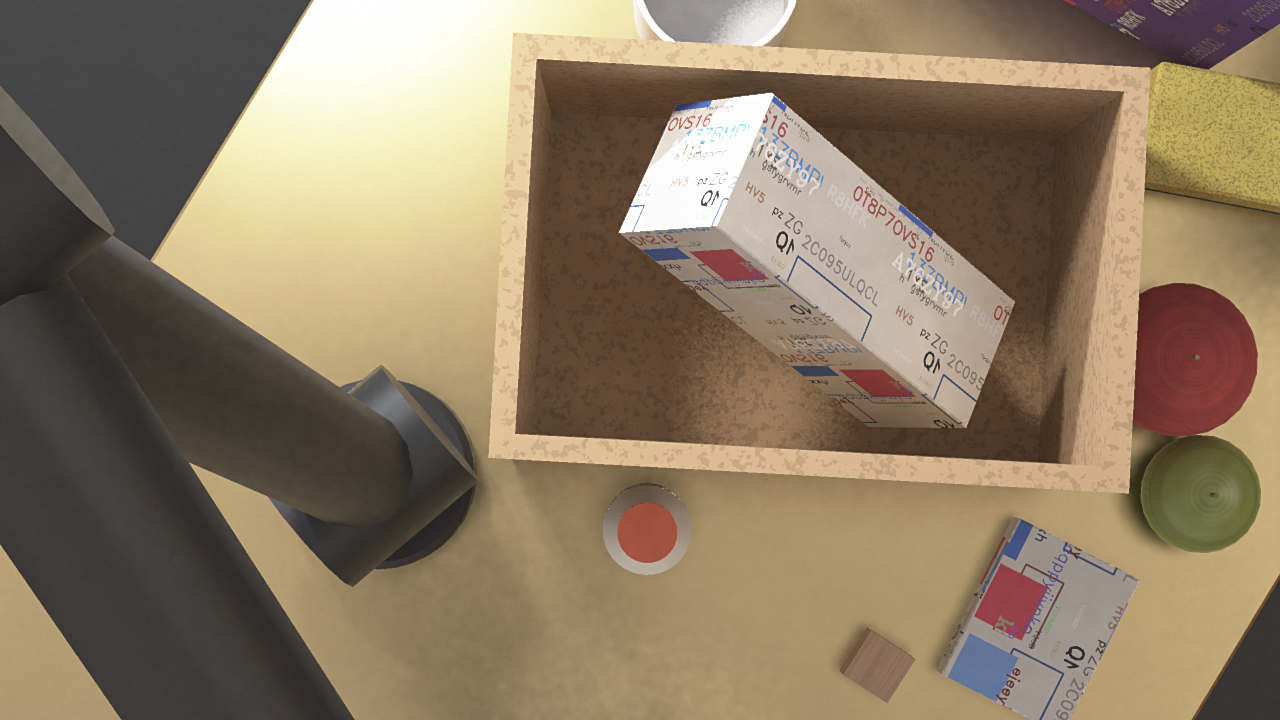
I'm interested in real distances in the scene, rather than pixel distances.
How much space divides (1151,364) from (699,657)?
29.2cm

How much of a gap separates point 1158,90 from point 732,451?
0.353 metres

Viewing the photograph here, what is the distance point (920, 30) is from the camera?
4.988 feet

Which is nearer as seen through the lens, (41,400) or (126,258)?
(41,400)

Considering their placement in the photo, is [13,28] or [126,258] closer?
[126,258]

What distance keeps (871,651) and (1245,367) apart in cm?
24.8

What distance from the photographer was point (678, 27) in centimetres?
151.6

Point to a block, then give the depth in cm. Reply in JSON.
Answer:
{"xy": [877, 665], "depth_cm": 148.3}

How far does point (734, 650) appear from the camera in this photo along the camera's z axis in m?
1.511

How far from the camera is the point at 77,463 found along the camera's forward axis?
78.9 centimetres

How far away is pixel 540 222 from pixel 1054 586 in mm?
337

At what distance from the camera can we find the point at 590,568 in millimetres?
1512

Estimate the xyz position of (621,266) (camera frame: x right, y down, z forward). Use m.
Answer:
(-0.010, -0.051, 1.514)

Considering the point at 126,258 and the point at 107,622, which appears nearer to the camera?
the point at 107,622

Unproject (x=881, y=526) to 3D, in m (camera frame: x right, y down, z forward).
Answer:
(0.132, 0.091, 1.513)

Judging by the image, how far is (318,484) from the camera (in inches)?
48.35

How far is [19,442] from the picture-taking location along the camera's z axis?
2.568 ft

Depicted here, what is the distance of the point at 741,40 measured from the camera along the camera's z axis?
1516mm
